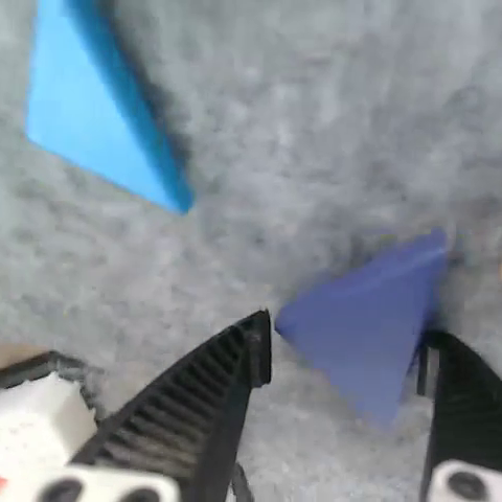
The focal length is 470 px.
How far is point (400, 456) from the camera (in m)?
0.158
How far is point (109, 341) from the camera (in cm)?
15.0
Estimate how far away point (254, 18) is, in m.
0.084
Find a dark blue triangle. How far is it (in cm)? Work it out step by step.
Position in the image: (370, 315)
Edges: (308, 289), (423, 331)
Span in pixels = √((423 - 308)² + (331 - 289)²) = 122 px
Actual span ≈ 3.0 cm
Distance = focal length × actual span / span in pixels = 470 × 3.0 / 122 = 11.6 cm
